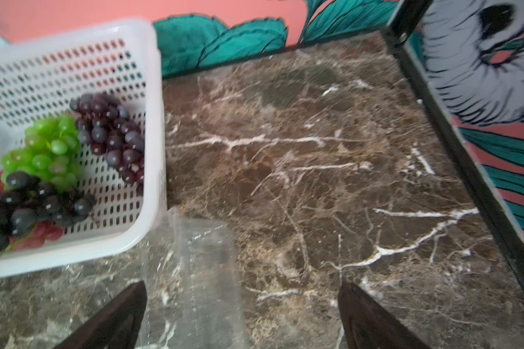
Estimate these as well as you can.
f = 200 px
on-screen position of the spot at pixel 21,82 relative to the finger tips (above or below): Above
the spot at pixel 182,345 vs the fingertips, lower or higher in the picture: Lower
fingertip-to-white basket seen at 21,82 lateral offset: Left: 31cm
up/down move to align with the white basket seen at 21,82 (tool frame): Up: 8cm
